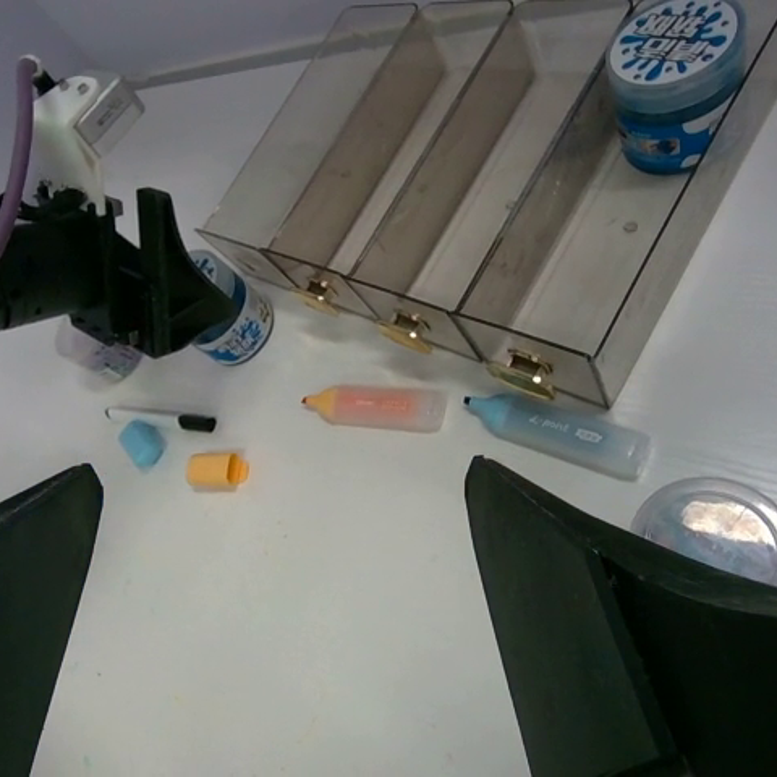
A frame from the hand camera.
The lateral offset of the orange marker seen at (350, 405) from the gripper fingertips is 4 cm to the right.
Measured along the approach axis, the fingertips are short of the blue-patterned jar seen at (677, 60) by 25 cm.
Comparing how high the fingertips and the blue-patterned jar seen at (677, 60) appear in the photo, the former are lower.
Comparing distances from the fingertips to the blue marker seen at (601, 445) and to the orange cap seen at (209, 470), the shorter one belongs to the blue marker.
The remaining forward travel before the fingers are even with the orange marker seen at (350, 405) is 18 cm.
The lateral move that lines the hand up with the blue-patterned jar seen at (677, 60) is 20 cm to the right.
